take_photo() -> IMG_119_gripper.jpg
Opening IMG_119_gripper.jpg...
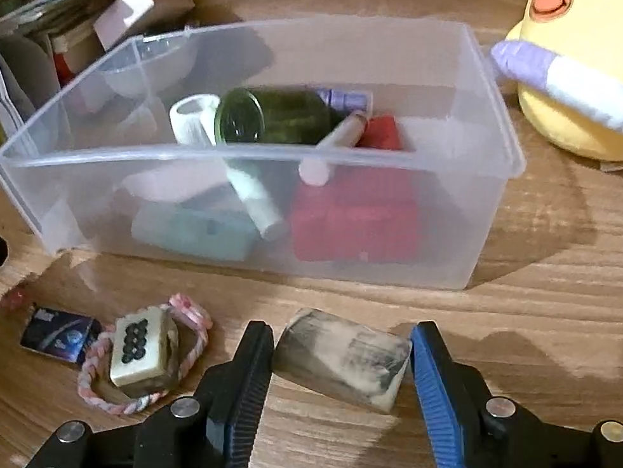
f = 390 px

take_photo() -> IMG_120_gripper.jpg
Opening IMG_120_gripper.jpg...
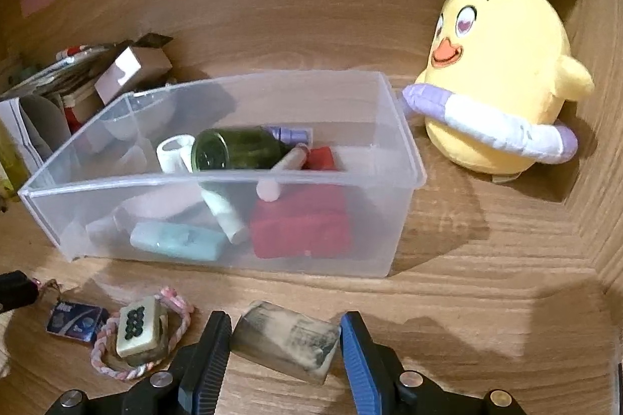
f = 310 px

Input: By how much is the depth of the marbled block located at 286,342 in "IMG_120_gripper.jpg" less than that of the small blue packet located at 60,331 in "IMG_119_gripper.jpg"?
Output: 47 millimeters
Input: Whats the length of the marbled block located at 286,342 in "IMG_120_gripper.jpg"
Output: ~39 millimeters
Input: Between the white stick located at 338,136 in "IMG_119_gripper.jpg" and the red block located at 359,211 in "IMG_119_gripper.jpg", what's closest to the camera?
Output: The red block
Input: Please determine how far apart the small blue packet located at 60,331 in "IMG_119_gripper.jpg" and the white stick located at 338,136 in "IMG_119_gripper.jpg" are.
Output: ~180 millimeters
